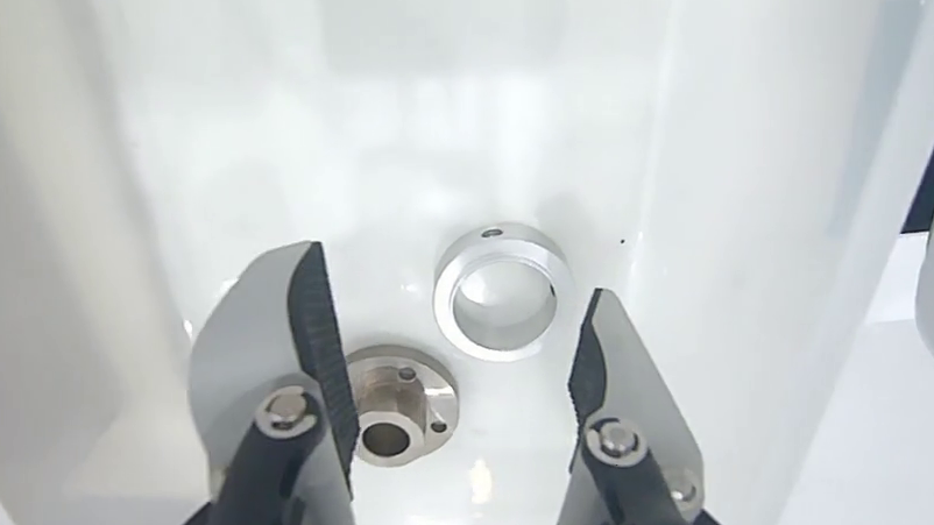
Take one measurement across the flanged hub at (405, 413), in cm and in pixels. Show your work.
Real size ≈ 4.5 cm
Edges: (399, 346), (411, 462)
Size in pixels = √((411 - 399)² + (462 - 346)²) = 117 px
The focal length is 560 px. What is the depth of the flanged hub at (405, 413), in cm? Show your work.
Depth = focal length × real size / size in pixels = 560 × 4.5 / 117 = 21.5 cm
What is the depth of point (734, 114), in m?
0.172
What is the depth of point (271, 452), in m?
0.086
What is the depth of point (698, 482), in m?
0.086
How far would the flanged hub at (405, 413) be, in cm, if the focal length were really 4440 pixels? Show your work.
Depth = focal length × real size / size in pixels = 4440 × 4.5 / 117 = 170.8 cm
